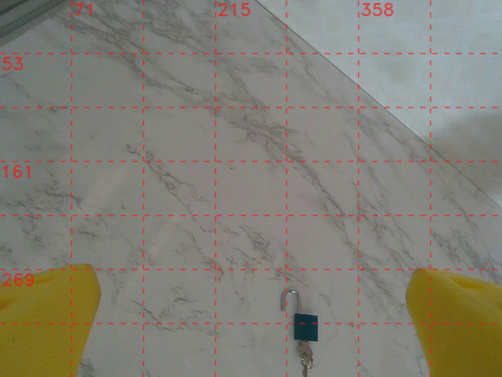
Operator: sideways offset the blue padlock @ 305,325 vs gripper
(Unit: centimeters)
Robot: Right 5.2 cm.
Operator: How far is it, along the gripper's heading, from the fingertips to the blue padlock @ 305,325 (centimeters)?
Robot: 13.0 cm.
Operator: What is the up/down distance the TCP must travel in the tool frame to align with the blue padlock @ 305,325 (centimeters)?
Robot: Down 19.9 cm.
